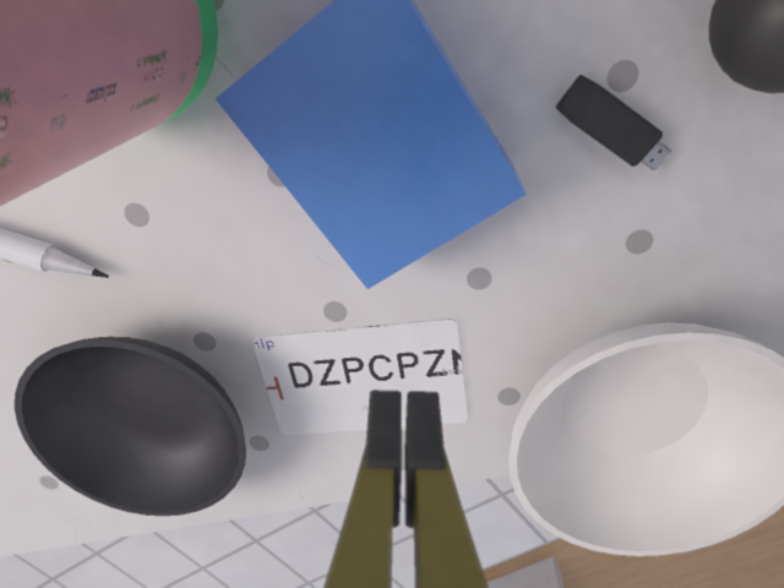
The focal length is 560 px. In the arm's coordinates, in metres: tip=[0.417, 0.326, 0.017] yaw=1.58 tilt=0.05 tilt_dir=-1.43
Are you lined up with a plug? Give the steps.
Plug: at (613, 124)
Where the gripper would land: (414, 256)
Offset right in the picture ≈ 0.061 m
Offset up in the picture ≈ 0.039 m
Picture right, in the arm's axes = (cos(yaw), sin(yaw)) = (cos(1.58), sin(1.58)) = (-0.009, 1.000)
Picture up, in the arm's axes = (-sin(yaw), cos(yaw)) = (-1.000, -0.009)
Move = offset right · picture right + offset up · picture up = 0.061 · (-0.009, 1.000) + 0.039 · (-1.000, -0.009) = (-0.040, 0.061) m
Goal = tip + move = (0.417, 0.326) + (-0.040, 0.061) = (0.377, 0.387) m
Length of the move = √((-0.040)² + 0.061²) = 0.073 m
Lined up (within 0.02 m)? 0.073 ≥ 0.02, so no
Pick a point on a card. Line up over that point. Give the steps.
Card: at (357, 364)
Where the gripper would land: (414, 256)
Offset right in the picture ≈ -0.022 m
Offset up in the picture ≈ -0.065 m
Picture right, in the arm's axes = (cos(yaw), sin(yaw)) = (cos(1.58), sin(1.58)) = (-0.009, 1.000)
Picture up, in the arm's axes = (-sin(yaw), cos(yaw)) = (-1.000, -0.009)
Move = offset right · picture right + offset up · picture up = -0.022 · (-0.009, 1.000) + (-0.065) · (-1.000, -0.009) = (0.065, -0.021) m
Goal = tip + move = (0.417, 0.326) + (0.065, -0.021) = (0.482, 0.305) m
Length of the move = √(0.065² + (-0.021)²) = 0.068 m
Lined up already (within 0.02 m)? 0.068 ≥ 0.02, so no
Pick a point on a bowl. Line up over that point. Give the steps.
Bowl: at (653, 440)
Where the gripper would land: (414, 256)
Offset right in the picture ≈ 0.107 m
Offset up in the picture ≈ -0.094 m
Picture right, in the arm's axes = (cos(yaw), sin(yaw)) = (cos(1.58), sin(1.58)) = (-0.009, 1.000)
Picture up, in the arm's axes = (-sin(yaw), cos(yaw)) = (-1.000, -0.009)
Move = offset right · picture right + offset up · picture up = 0.107 · (-0.009, 1.000) + (-0.094) · (-1.000, -0.009) = (0.093, 0.108) m
Goal = tip + move = (0.417, 0.326) + (0.093, 0.108) = (0.510, 0.434) m
Length of the move = √(0.093² + 0.108²) = 0.143 m
Lined up already (within 0.02 m)? 0.143 ≥ 0.02, so no
